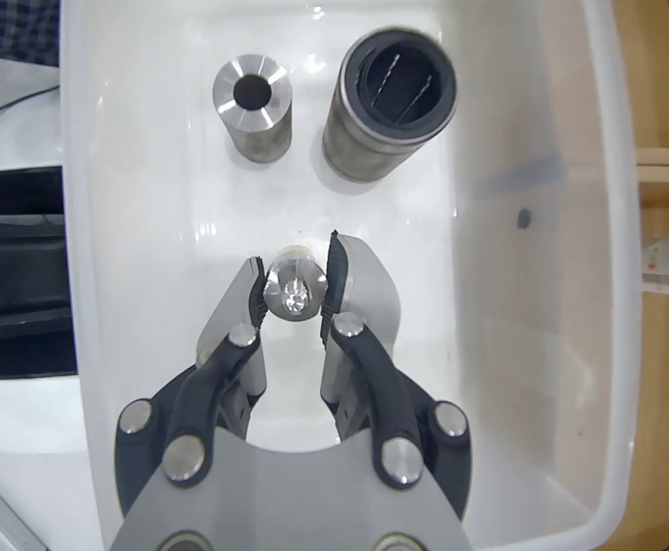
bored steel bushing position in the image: <252, 109>
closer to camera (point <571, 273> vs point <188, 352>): Point <571, 273>
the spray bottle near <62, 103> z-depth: Spray bottle not found
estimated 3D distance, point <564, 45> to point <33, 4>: 22.1 inches
